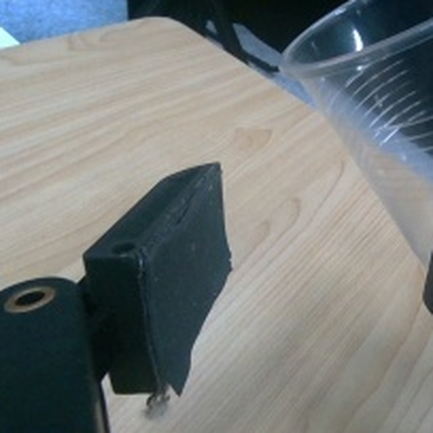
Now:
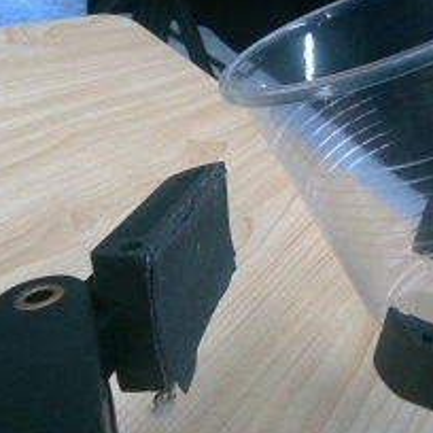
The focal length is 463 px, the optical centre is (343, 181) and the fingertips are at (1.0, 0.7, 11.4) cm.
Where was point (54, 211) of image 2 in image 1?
[123, 197]
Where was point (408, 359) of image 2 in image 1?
out of view
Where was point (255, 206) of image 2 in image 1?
[302, 188]
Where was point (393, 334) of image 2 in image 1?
out of view
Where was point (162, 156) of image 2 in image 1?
[214, 144]
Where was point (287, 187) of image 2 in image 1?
[331, 168]
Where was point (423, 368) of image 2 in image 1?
out of view
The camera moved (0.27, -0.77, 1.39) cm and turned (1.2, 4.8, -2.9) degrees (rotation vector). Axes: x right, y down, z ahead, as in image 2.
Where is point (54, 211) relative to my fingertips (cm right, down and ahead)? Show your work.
Match in image 1: (123, 197)
Lens distortion: small, but the shift is too small to rely on once the turn is undone
Depth by eye ≈ 25.7 cm
Right of the camera ≈ -16.3 cm
Down from the camera ≈ 1.7 cm
From the fingertips = (right, down, depth) - fingertips = (-16.3, 1.7, 25.7) - (1.0, 0.7, 11.4) = (-17.3, 1.0, 14.3) cm
Between the fingers? no
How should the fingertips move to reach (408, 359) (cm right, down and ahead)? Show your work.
Match in image 1: out of view, so can't triangulate
Depth by eye ≈ 11.3 cm
Right of the camera = (x - centre x) · depth / focal length = (408 - 343) · 11.3 / 463 = 1.6 cm
Down from the camera = (y - centre y) · depth / focal length = (359 - 181) · 11.3 / 463 = 4.3 cm
From the fingertips = (right, down, depth) - fingertips = (1.6, 4.3, 11.3) - (1.0, 0.7, 11.4) = (0.6, 3.6, -0.1) cm
Between the fingers? no
